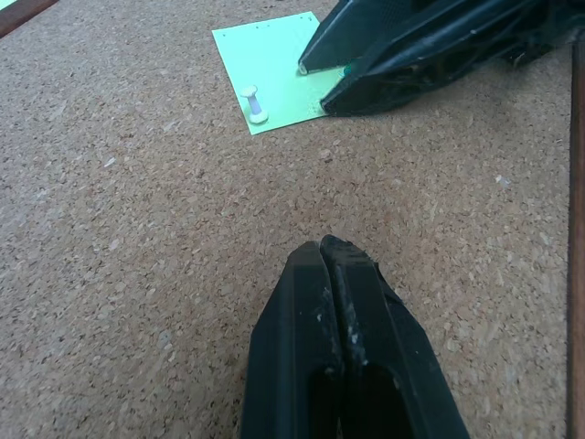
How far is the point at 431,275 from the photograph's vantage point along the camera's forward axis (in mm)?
101

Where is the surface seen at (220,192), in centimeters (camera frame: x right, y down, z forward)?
(-2.3, -1.0, 11.9)

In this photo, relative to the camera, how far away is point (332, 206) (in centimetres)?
11.5

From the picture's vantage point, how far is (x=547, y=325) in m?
0.09

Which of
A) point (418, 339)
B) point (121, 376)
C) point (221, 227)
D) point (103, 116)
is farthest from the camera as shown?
point (103, 116)

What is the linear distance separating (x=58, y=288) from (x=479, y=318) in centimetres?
11.7

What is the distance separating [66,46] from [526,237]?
0.694 feet

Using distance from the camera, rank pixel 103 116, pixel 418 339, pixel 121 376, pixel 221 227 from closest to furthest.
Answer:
pixel 418 339 → pixel 121 376 → pixel 221 227 → pixel 103 116

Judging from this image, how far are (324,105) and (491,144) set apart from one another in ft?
0.20

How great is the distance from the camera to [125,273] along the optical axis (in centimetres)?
10.5

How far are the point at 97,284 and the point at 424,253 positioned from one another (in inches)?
3.74

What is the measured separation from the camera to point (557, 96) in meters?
0.14

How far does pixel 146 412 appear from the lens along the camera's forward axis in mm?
85

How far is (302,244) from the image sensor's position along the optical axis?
10.7 cm

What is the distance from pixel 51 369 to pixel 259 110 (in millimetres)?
103

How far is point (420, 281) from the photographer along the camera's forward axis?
3.93 inches

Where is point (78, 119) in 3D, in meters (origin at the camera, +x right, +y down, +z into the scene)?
(-0.085, -0.042, 0.143)

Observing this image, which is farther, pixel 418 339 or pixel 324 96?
pixel 324 96

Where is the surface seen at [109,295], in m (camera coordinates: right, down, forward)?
(-0.052, 0.020, 0.101)

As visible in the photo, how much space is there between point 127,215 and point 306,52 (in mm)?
95

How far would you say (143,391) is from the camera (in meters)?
0.09

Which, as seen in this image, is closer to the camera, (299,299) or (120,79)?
(299,299)

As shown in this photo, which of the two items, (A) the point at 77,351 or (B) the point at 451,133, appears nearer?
(A) the point at 77,351
